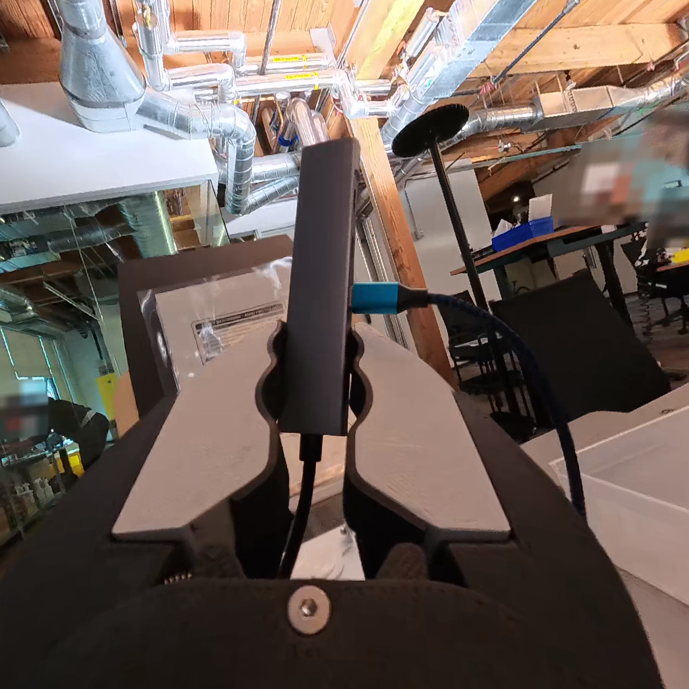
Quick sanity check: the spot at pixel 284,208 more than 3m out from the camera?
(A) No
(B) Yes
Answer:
(B) Yes
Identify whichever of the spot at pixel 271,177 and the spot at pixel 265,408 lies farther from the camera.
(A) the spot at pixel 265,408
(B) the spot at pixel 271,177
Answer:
(B) the spot at pixel 271,177
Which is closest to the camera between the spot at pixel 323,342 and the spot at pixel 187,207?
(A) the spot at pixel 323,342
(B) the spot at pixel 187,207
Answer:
(A) the spot at pixel 323,342
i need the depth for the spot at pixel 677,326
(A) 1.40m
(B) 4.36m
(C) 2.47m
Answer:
(B) 4.36m
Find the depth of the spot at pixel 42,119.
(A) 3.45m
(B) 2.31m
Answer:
(B) 2.31m
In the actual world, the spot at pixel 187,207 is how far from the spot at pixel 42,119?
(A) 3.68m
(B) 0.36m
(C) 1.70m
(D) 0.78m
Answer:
(C) 1.70m
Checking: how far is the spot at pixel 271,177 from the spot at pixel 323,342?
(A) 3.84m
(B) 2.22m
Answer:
(A) 3.84m
